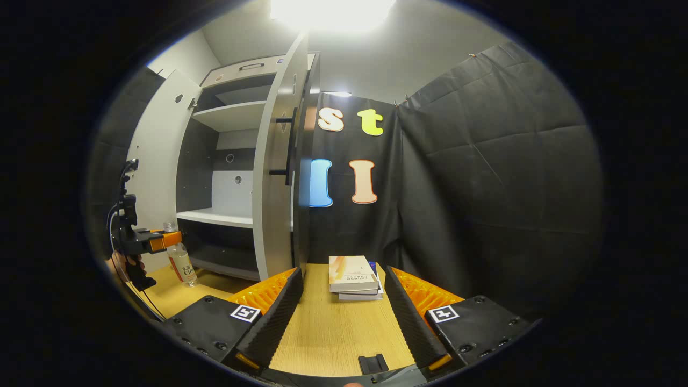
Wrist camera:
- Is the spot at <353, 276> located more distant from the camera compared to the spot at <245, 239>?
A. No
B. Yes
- A
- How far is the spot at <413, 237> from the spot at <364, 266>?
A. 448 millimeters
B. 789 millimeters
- A
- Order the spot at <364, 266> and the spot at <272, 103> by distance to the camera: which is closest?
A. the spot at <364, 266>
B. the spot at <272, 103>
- B
